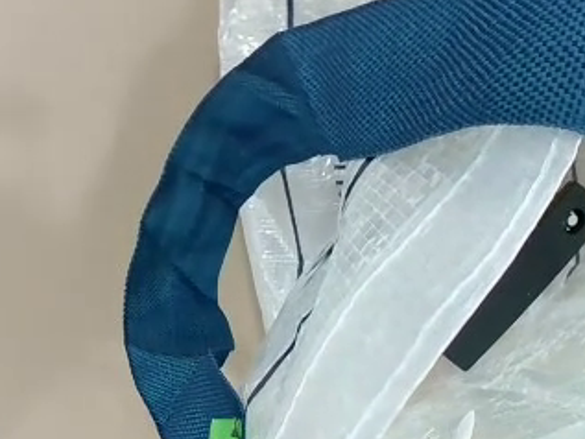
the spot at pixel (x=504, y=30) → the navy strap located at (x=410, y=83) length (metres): 0.019
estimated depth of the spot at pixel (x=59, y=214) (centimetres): 36.3
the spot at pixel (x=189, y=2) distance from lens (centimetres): 37.4
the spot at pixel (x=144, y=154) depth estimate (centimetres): 37.5
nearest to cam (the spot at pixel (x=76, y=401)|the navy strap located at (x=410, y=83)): navy strap located at (x=410, y=83)
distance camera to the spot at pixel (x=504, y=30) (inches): 3.7
